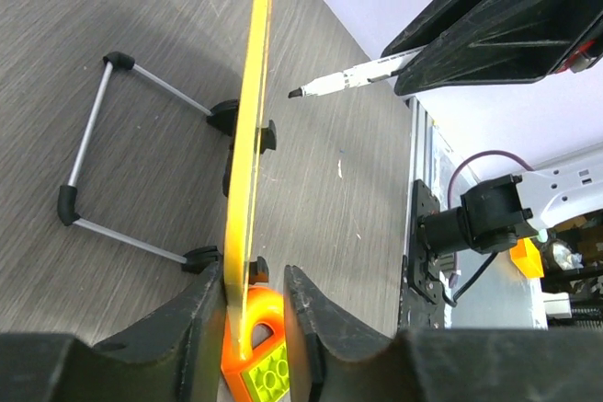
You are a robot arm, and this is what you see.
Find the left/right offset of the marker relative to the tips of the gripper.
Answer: Right: 5.9 cm.
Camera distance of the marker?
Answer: 19.2 cm.
